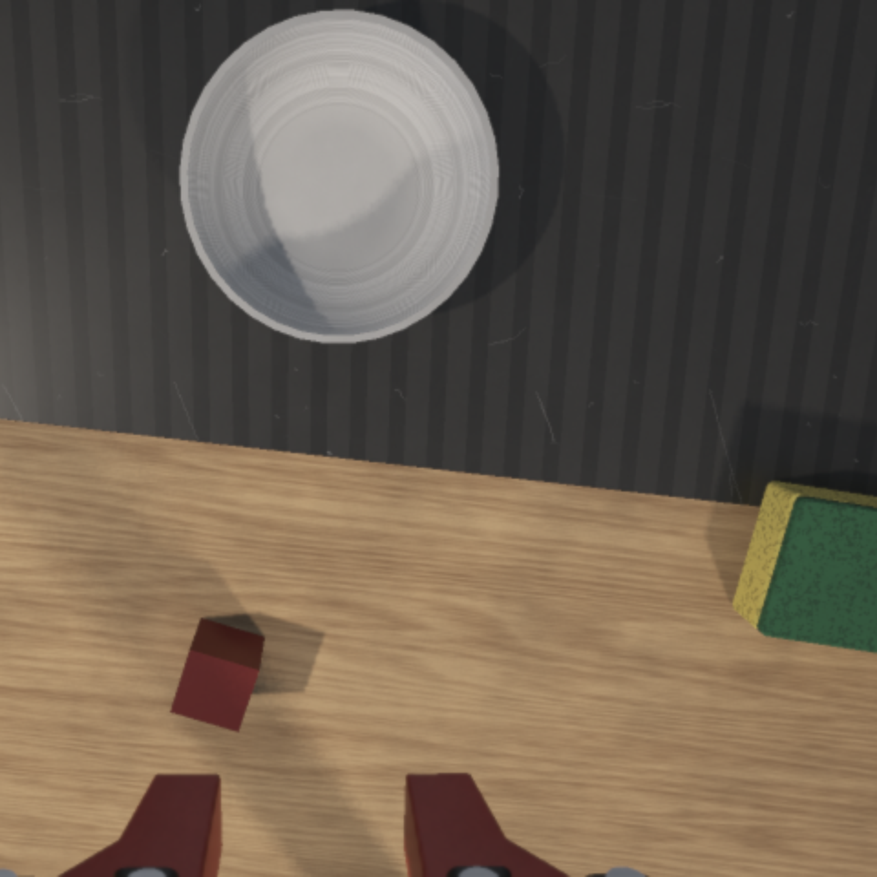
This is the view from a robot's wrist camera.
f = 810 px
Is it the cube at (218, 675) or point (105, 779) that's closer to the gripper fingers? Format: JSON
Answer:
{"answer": "cube at (218, 675)"}
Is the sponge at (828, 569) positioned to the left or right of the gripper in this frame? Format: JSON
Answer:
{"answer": "right"}
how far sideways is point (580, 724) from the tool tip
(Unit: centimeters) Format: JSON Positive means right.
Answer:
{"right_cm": 13.1}
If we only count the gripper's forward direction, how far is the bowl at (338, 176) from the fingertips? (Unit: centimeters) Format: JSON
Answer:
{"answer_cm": 26.7}
